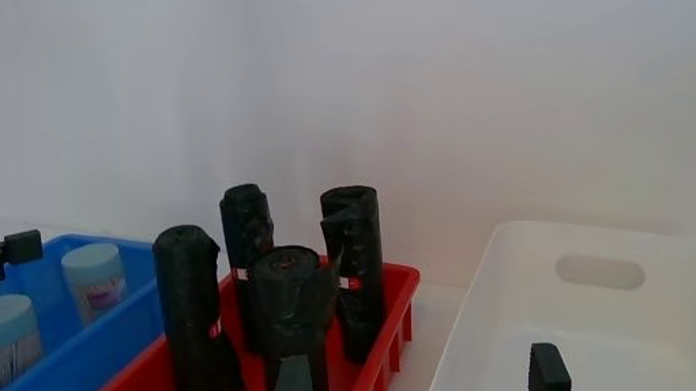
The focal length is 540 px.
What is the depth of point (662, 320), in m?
0.499
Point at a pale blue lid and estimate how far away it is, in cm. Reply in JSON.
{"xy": [6, 318], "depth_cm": 42.7}
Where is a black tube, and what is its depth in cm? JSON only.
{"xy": [206, 363], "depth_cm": 39.3}
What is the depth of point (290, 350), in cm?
34.0
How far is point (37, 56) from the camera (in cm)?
66.3
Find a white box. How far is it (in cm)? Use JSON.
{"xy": [650, 318], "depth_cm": 50.5}
